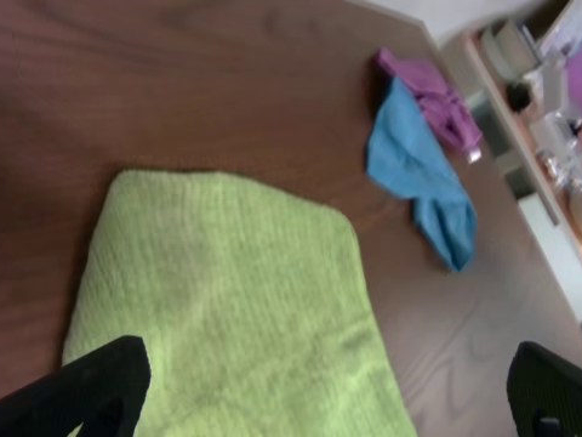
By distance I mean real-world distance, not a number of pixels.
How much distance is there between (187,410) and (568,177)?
1.246 metres

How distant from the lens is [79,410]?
7.5 centimetres

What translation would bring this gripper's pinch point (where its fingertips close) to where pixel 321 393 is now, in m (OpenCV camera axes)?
(0.016, 0.099, 0.202)

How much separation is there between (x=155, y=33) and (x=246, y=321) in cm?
25.0

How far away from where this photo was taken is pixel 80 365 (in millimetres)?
78

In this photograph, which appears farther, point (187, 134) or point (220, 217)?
point (187, 134)

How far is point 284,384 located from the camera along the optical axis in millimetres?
281

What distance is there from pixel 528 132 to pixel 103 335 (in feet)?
4.075

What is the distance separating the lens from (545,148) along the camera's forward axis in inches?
42.45

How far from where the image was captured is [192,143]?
0.320 meters

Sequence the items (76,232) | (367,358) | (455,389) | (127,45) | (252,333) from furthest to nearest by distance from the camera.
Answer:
(455,389) > (367,358) > (127,45) > (252,333) > (76,232)

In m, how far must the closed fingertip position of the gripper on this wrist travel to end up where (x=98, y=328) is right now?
0.164

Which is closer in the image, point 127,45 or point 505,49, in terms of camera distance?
point 127,45

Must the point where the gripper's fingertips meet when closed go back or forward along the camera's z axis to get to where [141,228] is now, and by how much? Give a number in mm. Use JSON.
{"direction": "forward", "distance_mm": 152}

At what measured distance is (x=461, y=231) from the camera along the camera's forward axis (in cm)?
52.7

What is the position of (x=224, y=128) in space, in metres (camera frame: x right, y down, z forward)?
(-0.057, -0.079, 0.349)

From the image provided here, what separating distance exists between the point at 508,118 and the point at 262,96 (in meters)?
0.952

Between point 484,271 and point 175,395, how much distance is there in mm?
502

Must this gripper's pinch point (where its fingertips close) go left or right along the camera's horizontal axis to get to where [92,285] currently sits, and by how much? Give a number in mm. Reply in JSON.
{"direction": "left", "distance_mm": 115}

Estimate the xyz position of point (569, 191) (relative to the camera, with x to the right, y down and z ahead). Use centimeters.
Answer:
(83.4, -8.2, 110.5)

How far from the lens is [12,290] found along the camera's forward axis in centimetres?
21.1

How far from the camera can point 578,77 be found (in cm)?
143.1

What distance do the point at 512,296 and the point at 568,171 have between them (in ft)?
2.398

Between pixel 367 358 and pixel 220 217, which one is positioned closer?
pixel 220 217

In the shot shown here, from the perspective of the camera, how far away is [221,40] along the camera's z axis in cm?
39.2

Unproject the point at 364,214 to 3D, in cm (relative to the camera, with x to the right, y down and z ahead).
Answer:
(8.2, -0.5, 43.3)

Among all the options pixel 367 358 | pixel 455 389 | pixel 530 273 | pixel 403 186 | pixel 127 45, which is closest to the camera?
pixel 127 45
